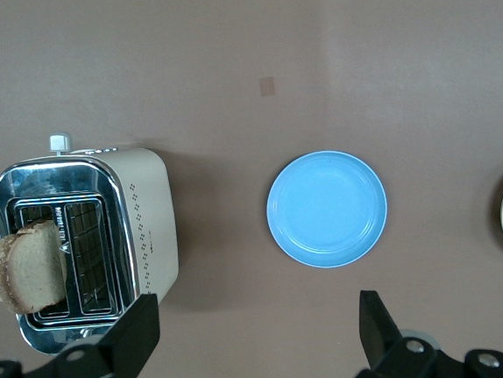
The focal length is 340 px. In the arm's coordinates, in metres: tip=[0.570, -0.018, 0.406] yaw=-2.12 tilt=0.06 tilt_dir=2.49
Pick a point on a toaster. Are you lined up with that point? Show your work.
Toaster: pixel (106, 197)
Going straight down, the gripper lands at: (278, 172)
Gap right in the picture: about -0.198 m
Gap up in the picture: about 0.001 m
Picture right, in the arm's axes = (cos(yaw), sin(yaw)) = (cos(-2.12), sin(-2.12)) = (-0.522, -0.853)
Picture up, in the arm's axes = (-sin(yaw), cos(yaw)) = (0.853, -0.522)
Move = gap right * picture right + gap up * picture up = -0.198 * (-0.522, -0.853) + 0.001 * (0.853, -0.522) = (0.104, 0.168) m
Target = tip + move = (0.570, -0.018) + (0.104, 0.168) = (0.674, 0.150) m
Length of the move = sqrt(0.104^2 + 0.168^2) = 0.198 m
Lined up (within 0.02 m)? 0.198 >= 0.02, so no
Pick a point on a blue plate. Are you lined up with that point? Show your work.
Blue plate: pixel (328, 203)
Going straight down, the gripper lands at: (278, 172)
Gap right in the picture: about 0.082 m
Gap up in the picture: about -0.052 m
Picture right, in the arm's axes = (cos(yaw), sin(yaw)) = (cos(-2.12), sin(-2.12)) = (-0.522, -0.853)
Picture up, in the arm's axes = (-sin(yaw), cos(yaw)) = (0.853, -0.522)
Move = gap right * picture right + gap up * picture up = 0.082 * (-0.522, -0.853) + (-0.052) * (0.853, -0.522) = (-0.087, -0.043) m
Target = tip + move = (0.570, -0.018) + (-0.087, -0.043) = (0.483, -0.061) m
Length of the move = sqrt((-0.087)^2 + (-0.043)^2) = 0.097 m
Lined up (within 0.02 m)? 0.097 >= 0.02, so no
